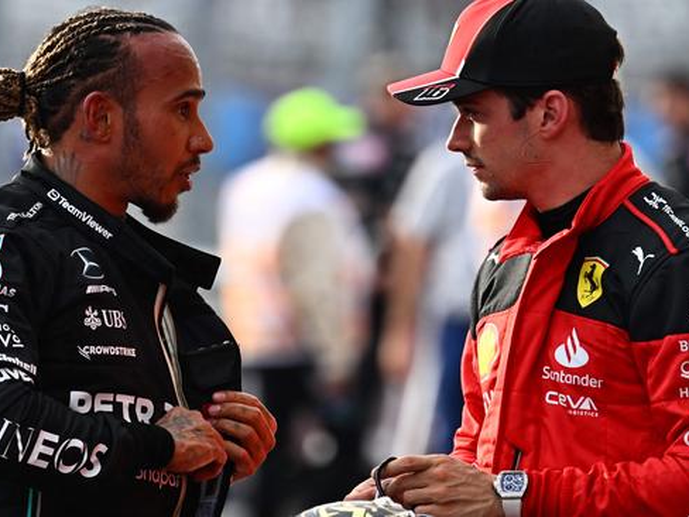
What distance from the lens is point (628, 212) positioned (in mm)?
7674

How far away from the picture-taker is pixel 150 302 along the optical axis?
309 inches

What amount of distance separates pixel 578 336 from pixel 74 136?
47.5 inches

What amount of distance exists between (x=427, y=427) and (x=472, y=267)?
133 cm

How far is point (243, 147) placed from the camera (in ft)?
77.5

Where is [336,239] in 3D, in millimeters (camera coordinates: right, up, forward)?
(-43, 105, 19625)

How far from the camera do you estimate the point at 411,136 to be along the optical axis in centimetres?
2249

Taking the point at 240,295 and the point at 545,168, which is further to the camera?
the point at 240,295

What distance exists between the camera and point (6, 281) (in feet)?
23.6

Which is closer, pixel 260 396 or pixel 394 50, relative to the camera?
pixel 260 396

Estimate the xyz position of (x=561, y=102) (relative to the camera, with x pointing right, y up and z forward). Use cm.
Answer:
(48, 34, 781)

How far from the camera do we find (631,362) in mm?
7448

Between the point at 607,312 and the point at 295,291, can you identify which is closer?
the point at 607,312

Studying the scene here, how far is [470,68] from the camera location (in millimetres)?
7888

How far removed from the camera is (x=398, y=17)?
24908 millimetres

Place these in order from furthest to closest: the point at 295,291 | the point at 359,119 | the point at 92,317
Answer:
the point at 359,119 → the point at 295,291 → the point at 92,317

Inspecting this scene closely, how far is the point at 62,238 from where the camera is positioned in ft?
24.8

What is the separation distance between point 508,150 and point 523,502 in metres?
0.97

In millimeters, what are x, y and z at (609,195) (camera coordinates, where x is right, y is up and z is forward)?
(575, 136, 7733)

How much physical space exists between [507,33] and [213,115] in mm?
14572

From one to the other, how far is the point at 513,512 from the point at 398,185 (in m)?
14.9

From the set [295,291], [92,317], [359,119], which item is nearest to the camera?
[92,317]

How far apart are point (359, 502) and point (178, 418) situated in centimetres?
51
